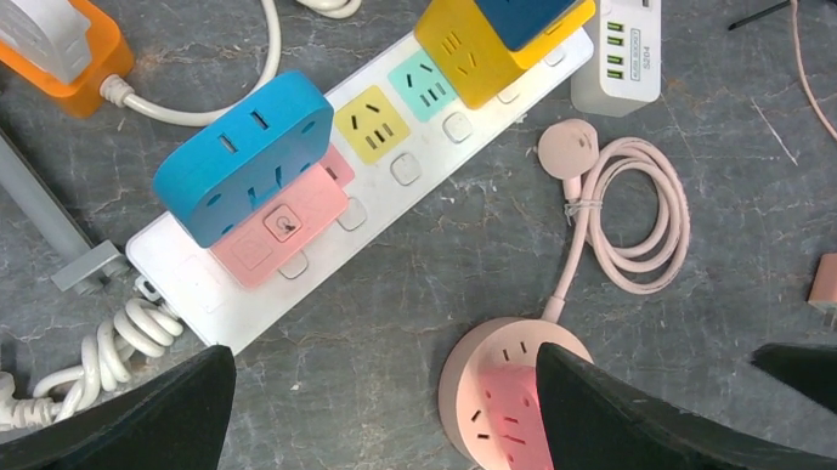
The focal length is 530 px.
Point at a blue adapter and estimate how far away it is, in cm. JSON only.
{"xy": [250, 152], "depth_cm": 16.3}
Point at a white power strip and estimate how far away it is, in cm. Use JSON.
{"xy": [228, 312], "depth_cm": 27.1}
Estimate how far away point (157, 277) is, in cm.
26.2
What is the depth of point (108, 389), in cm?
26.8
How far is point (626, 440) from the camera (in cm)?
9.4
